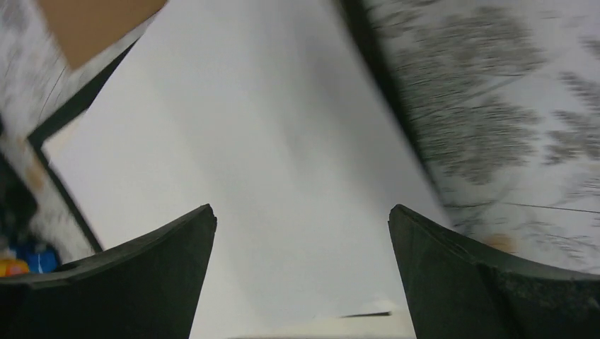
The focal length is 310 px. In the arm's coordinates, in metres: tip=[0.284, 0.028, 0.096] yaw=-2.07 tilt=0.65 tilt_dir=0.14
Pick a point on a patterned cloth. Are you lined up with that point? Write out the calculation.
Patterned cloth: pixel (494, 59)
Spot straight below the gripper: (354, 155)
Offset right in the image ≈ 0.080 m
Offset up in the image ≈ 0.069 m
Image right, in the arm's axes = (cos(yaw), sin(yaw)) = (cos(-2.07), sin(-2.07)) = (-0.479, -0.878)
Image up, in the arm's axes = (-sin(yaw), cos(yaw)) = (0.878, -0.479)
Move = offset right × image right + offset up × image up = 0.080 × (-0.479, -0.878) + 0.069 × (0.878, -0.479) = (0.022, -0.103) m
Target = tip + move = (0.284, 0.028) + (0.022, -0.103) = (0.306, -0.075) m
Distance to move = √(0.022² + (-0.103)²) = 0.105 m
Lined up (within 0.02 m)? 0.105 ≥ 0.02, so no
